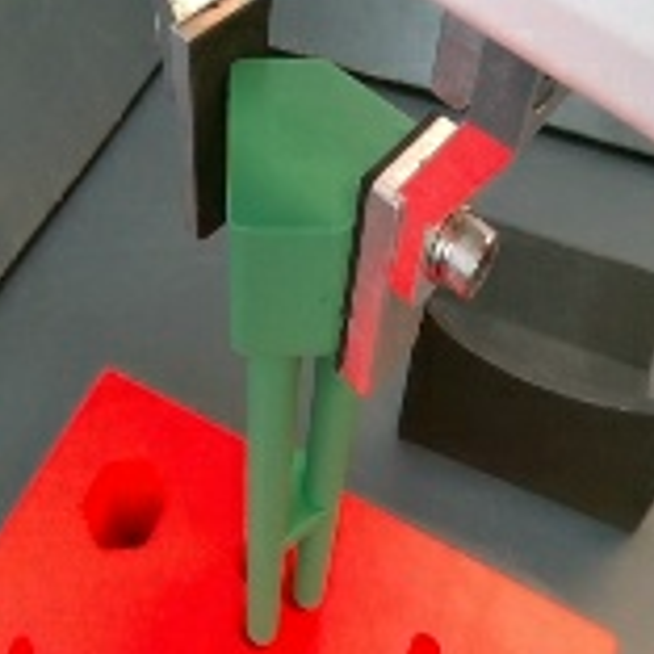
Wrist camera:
The front-to-back separation from the point at (471, 601) back to the point at (412, 492) is 8.2 cm.
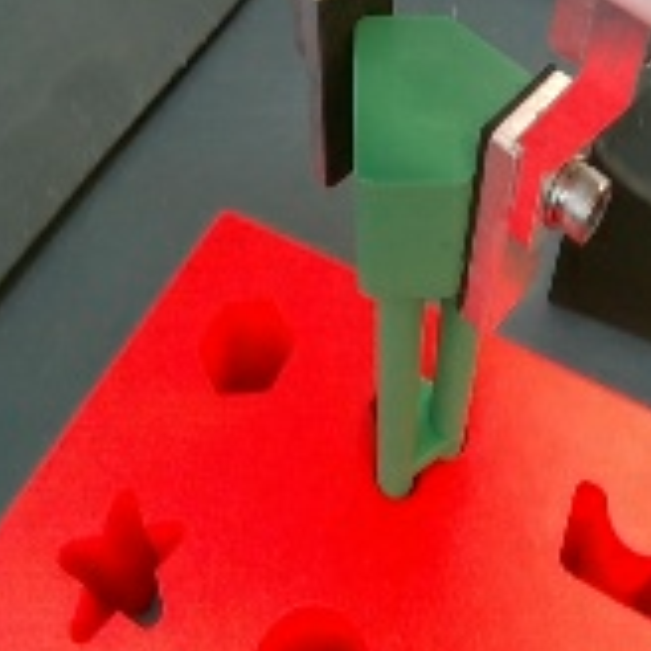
The front-to-back separation from the point at (446, 394) back to the point at (529, 383) is 4.3 cm.
